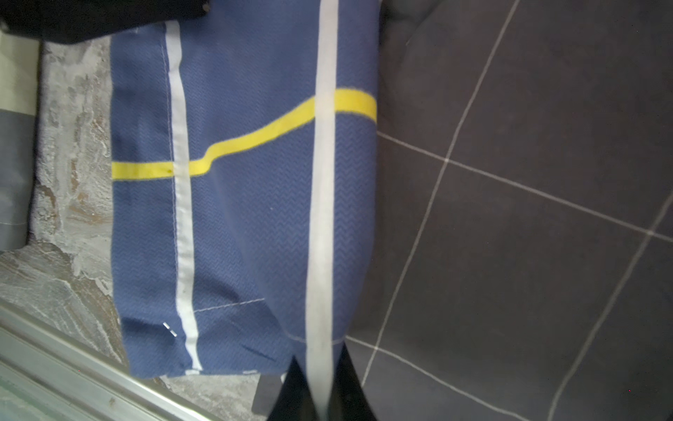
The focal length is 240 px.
**Question:** Tell me the distance from the camera to point 156,132. Round it. Write numbers in words.
**Answer:** fifteen centimetres

**Question:** In this image, which is closer: point 491,99 or point 91,121?
**Answer:** point 491,99

**Question:** Please report the distance between the lens and point 564,47. Round it. Write numbers in words.
**Answer:** nine centimetres

**Question:** What's the range from the camera to point 558,224? Round it. Write numbers in words.
**Answer:** ten centimetres

**Question:** How far is point 198,58 from where the picture was taken? Round it. Write numbers in words.
**Answer:** thirteen centimetres

**Question:** Is point 170,239 at less than 26 centimetres from the camera? (Y/N)
**Answer:** Y

